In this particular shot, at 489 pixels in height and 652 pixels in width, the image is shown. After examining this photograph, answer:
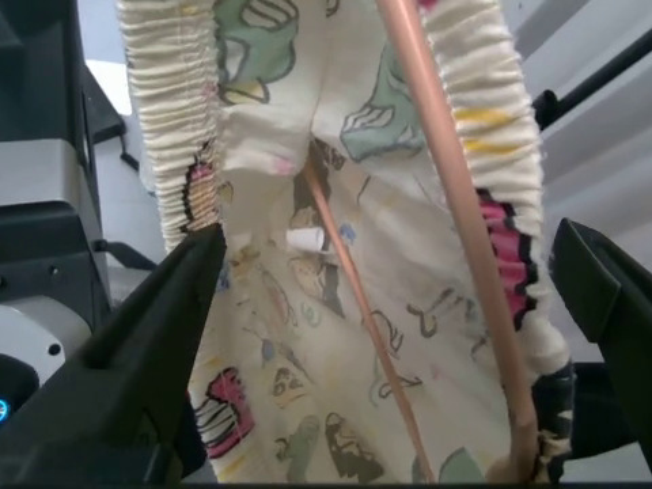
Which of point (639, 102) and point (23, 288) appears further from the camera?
point (639, 102)

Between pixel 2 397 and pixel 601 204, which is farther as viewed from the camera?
pixel 601 204

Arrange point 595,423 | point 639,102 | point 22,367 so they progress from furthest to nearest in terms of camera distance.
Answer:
point 639,102 > point 595,423 > point 22,367

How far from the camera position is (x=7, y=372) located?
30.5 centimetres

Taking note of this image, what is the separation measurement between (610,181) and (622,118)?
141 millimetres

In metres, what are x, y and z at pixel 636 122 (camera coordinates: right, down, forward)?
(0.694, -0.272, 0.925)

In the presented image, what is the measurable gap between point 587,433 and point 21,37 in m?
0.642

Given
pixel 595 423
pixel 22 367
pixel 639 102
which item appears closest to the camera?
pixel 22 367

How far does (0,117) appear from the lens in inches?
13.06

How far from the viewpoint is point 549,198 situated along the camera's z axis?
1121 millimetres

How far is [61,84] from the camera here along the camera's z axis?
1.145 ft

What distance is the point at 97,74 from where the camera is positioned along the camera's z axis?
1168 mm

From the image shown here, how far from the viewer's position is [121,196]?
3.613 ft

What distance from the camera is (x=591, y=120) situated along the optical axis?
38.70 inches

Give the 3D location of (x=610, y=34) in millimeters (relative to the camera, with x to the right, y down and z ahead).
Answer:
(633, -467, 923)

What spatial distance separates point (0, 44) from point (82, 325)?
0.724ft

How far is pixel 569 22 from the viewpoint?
1033 mm

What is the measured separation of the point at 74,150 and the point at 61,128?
18 millimetres

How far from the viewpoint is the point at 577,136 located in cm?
103.0

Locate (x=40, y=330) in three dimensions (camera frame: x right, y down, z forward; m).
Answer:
(-0.191, 0.058, 0.306)

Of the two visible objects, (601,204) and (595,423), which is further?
(601,204)

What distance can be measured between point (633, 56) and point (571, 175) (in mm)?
655

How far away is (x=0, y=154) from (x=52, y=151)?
0.032 meters
